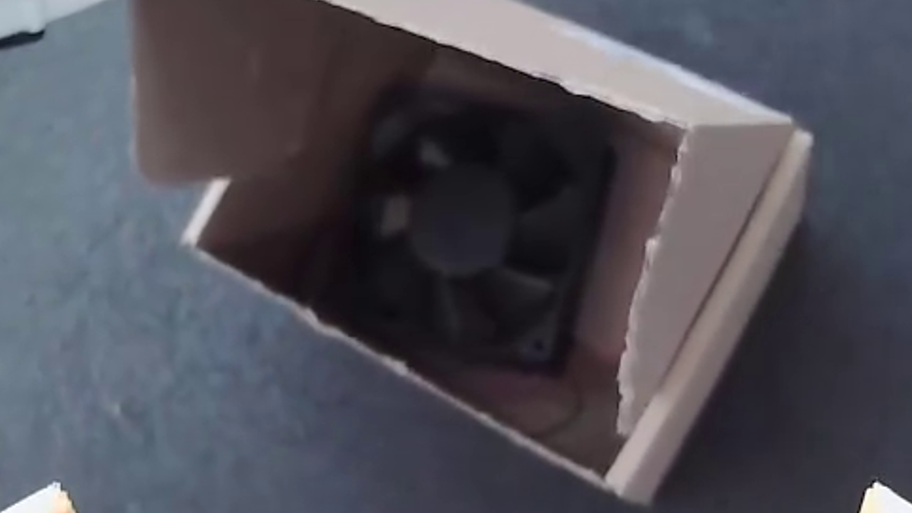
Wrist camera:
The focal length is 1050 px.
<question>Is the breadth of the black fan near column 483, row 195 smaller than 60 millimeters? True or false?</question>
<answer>False</answer>
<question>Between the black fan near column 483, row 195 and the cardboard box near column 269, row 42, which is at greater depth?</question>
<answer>The black fan</answer>
